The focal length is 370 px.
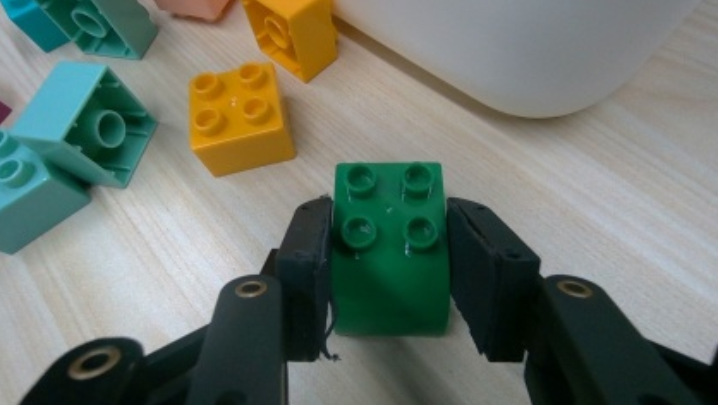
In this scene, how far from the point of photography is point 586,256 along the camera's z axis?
0.114m

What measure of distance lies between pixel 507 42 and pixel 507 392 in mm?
96

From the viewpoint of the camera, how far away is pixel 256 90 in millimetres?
129

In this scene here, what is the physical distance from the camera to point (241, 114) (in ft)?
0.409

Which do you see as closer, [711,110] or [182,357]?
[182,357]

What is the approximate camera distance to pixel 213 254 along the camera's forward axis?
124mm

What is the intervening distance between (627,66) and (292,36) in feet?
0.349

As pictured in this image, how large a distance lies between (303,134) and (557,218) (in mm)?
93

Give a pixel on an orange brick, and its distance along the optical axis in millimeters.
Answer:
(239, 120), 124 millimeters

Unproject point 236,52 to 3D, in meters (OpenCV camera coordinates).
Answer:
(-0.055, -0.067, 0.165)

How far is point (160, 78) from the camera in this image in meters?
0.162

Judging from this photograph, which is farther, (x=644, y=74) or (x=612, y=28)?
(x=644, y=74)

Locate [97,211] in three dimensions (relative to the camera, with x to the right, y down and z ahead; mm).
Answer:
(-95, 3, 135)

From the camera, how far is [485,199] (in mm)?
125

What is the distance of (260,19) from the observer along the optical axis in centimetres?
15.0

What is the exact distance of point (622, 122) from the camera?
0.134 meters

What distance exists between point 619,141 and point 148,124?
0.177 meters

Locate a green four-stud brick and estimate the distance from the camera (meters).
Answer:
[389,254], 0.090 meters

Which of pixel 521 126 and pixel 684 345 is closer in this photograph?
pixel 684 345
